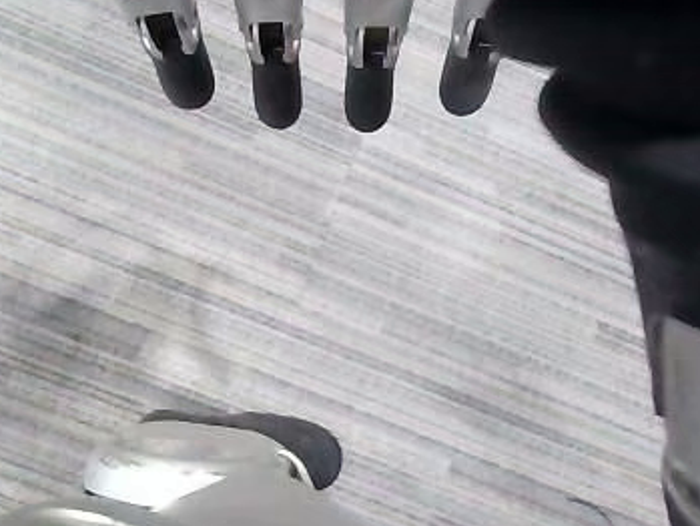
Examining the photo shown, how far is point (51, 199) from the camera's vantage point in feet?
1.927

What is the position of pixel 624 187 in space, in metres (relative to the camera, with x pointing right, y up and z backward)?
(0.032, 0.009, -0.071)

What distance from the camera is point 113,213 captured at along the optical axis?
0.595 metres

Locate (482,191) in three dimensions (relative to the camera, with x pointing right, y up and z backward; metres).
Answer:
(0.147, 0.079, -0.680)

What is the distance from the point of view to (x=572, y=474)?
62.2 centimetres

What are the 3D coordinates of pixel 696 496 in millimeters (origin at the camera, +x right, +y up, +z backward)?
(52, -35, -92)

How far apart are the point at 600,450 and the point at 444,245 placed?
0.264 metres

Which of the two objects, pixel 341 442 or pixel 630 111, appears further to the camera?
pixel 341 442

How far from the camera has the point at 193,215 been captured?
24.03 inches

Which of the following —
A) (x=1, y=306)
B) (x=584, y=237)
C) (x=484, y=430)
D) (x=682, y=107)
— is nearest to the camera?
(x=682, y=107)

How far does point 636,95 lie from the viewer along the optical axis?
63 mm

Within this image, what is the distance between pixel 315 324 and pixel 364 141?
0.208 m

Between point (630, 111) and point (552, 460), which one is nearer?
point (630, 111)

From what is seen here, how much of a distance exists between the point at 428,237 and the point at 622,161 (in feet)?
1.935

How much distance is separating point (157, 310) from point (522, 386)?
1.238 feet

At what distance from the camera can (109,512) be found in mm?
178

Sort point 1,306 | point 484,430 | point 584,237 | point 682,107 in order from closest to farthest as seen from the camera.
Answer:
point 682,107
point 1,306
point 484,430
point 584,237

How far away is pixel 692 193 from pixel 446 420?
0.576 m

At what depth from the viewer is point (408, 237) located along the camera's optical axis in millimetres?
651

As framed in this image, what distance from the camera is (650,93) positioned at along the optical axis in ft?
0.202

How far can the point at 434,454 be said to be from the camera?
23.74 inches

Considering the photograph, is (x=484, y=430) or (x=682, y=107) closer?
(x=682, y=107)

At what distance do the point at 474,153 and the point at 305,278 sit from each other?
0.241 meters
